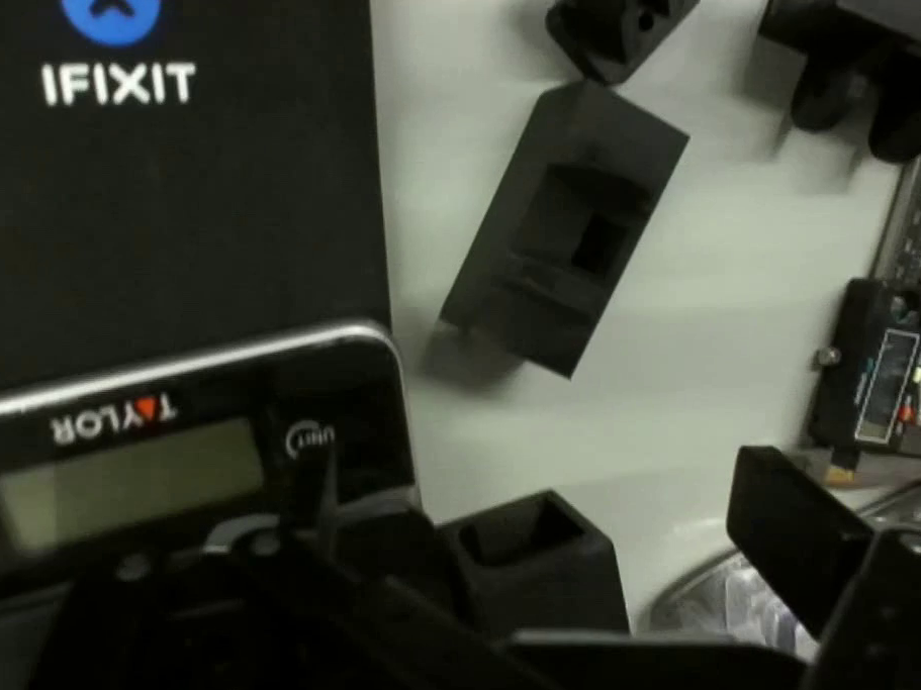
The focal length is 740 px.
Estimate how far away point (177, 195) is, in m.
0.180
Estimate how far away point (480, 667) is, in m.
0.082
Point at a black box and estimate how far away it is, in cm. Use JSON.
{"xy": [81, 165], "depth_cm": 17.3}
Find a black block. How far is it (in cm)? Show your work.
Location: (592, 163)
Opposite edges: (503, 346), (623, 99)
Size in pixels = sqrt((623 - 503)^2 + (346 - 99)^2) = 275 px
Physical size ≈ 7.4 cm
Depth = focal length * physical size / size in pixels = 740 * 7.4 / 275 = 19.9 cm
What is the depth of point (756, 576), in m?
0.265
